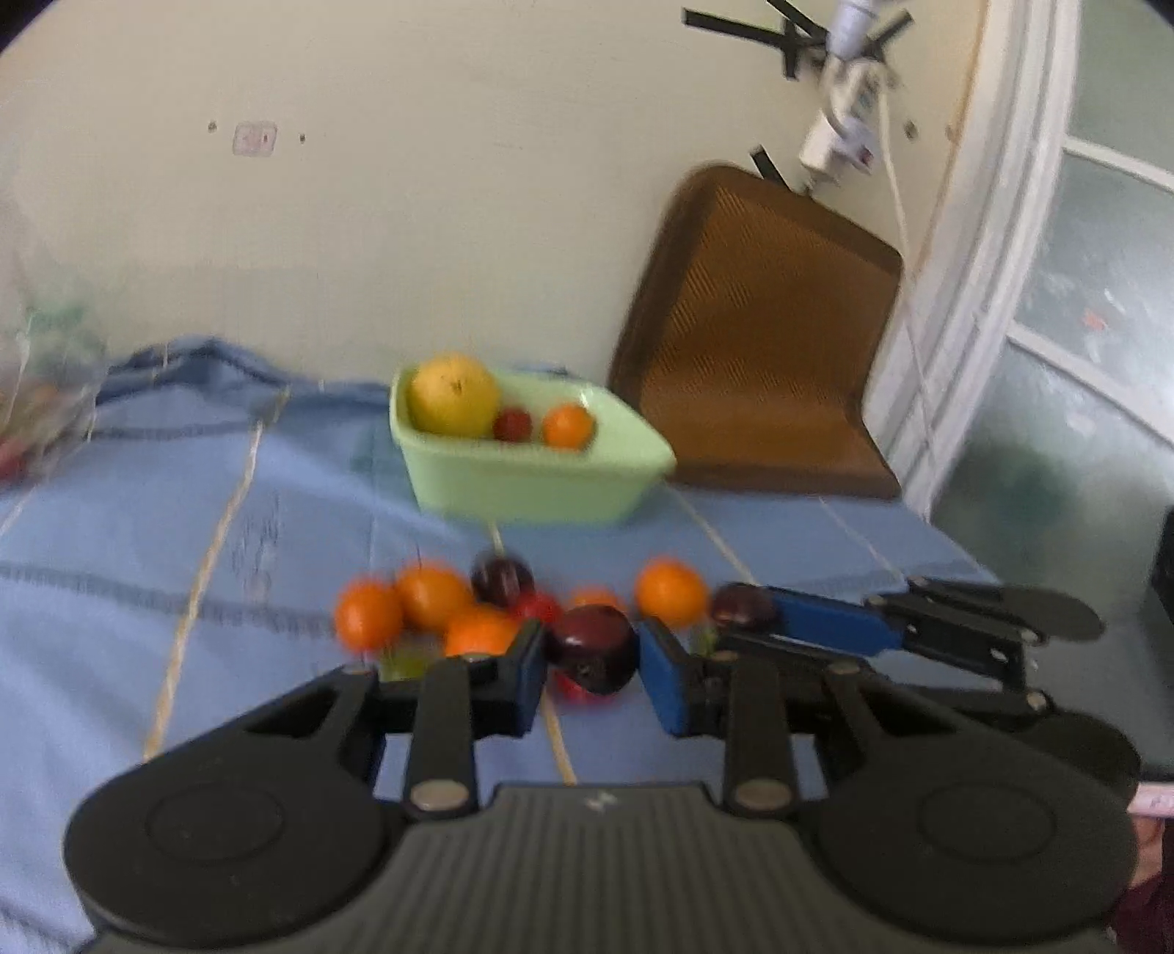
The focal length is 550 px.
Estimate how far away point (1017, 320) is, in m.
0.490
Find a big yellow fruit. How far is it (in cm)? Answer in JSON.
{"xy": [454, 395], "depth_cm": 35.8}
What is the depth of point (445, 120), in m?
0.327
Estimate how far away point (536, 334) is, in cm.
46.5
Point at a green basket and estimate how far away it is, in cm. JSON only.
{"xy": [486, 481], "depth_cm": 29.1}
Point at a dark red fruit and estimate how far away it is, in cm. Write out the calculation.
Location: (593, 647)
Edge pixels: (561, 617), (632, 675)
Span in pixels = √((632 − 561)² + (675 − 617)²) = 92 px
Actual span ≈ 2.4 cm
Distance = focal length × actual span / span in pixels = 550 × 2.4 / 92 = 14.3 cm
